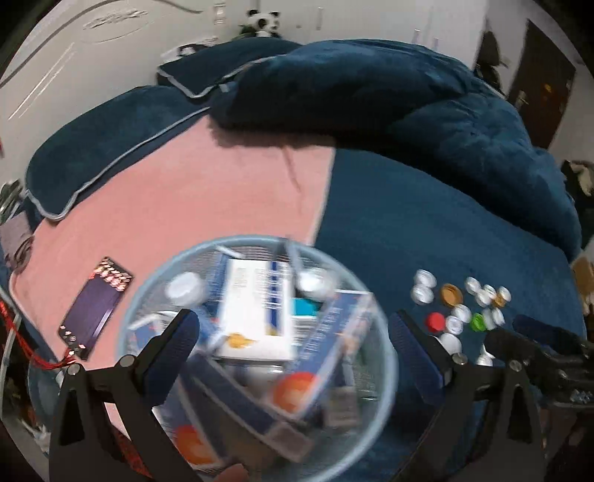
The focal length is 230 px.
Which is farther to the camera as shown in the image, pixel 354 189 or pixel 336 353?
pixel 354 189

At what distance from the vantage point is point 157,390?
60mm

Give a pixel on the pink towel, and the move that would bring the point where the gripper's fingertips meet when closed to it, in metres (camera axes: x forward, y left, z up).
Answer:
(208,193), offset (0.264, 0.163, 0.134)

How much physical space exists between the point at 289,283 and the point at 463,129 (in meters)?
0.638

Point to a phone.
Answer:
(95,302)

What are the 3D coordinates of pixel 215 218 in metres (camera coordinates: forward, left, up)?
(0.356, 0.131, 0.045)

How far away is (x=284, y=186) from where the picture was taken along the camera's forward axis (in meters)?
0.433

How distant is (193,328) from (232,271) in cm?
12.2

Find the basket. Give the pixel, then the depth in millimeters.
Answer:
(128, 319), 164 millimeters

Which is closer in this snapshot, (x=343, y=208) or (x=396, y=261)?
(x=396, y=261)

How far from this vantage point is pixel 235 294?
8.00 inches

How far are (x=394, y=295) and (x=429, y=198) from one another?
0.999 ft

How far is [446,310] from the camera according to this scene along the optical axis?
28.6cm

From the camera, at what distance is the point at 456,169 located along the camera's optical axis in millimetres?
476

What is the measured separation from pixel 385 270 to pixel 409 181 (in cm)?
30.3

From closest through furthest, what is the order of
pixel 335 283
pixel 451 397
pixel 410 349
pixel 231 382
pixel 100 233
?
1. pixel 451 397
2. pixel 410 349
3. pixel 231 382
4. pixel 335 283
5. pixel 100 233

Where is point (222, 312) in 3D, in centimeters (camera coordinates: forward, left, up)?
(19.0, 6.5, -5.8)

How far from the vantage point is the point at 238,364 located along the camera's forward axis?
170 mm

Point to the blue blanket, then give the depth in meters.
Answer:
[427, 230], 0.400 meters

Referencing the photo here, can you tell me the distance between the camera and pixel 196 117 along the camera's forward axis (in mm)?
593

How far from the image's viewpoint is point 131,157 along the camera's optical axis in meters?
0.412
